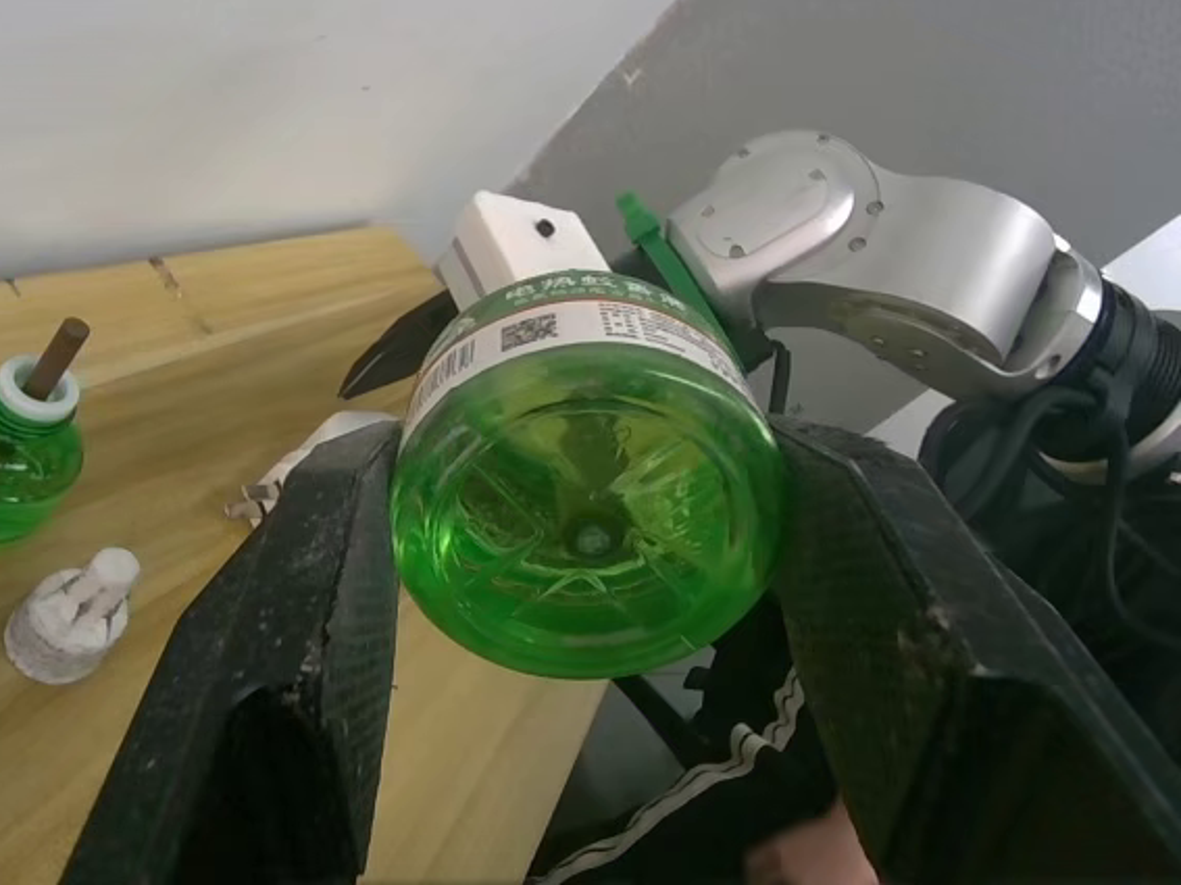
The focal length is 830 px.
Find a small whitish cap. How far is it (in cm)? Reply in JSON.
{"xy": [67, 613], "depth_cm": 22.9}
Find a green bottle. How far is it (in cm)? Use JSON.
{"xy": [588, 492], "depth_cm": 9.4}
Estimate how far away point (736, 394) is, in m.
0.09
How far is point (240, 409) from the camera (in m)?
0.35
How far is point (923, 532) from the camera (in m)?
0.07
